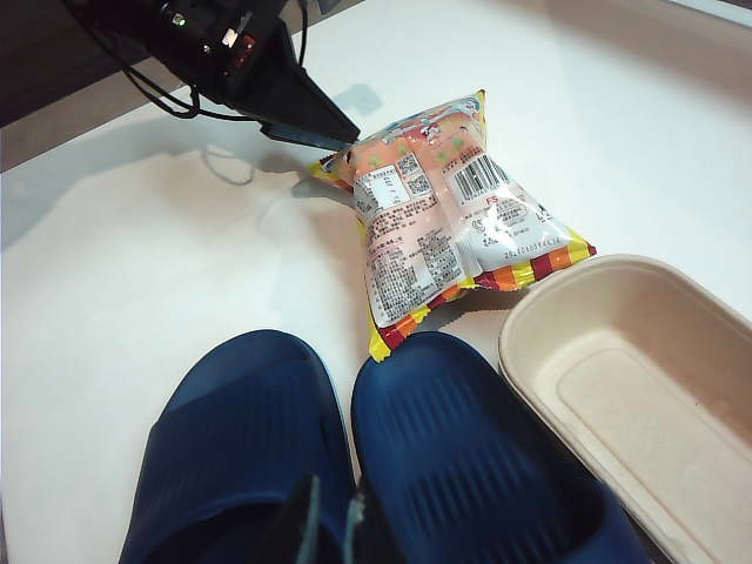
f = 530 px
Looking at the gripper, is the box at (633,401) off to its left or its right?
right
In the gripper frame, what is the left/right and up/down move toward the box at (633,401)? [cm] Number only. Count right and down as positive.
[14.3, 12.8]
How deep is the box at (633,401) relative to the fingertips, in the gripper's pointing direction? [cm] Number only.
15.6
